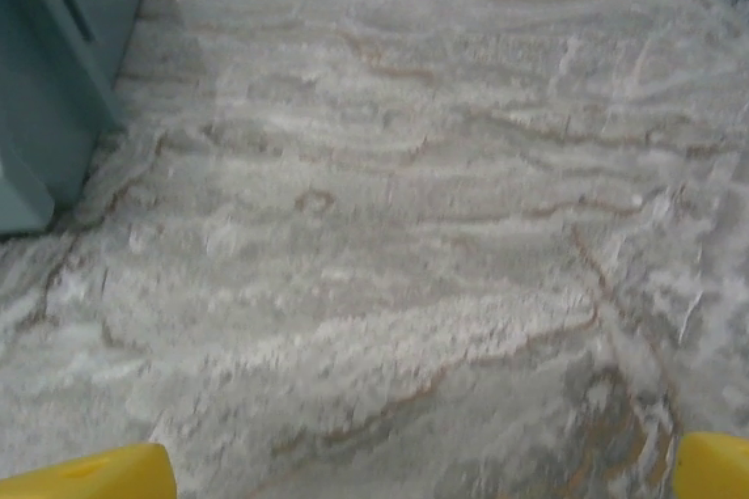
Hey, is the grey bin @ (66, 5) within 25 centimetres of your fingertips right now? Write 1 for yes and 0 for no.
1

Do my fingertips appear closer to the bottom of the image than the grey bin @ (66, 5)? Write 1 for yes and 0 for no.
1

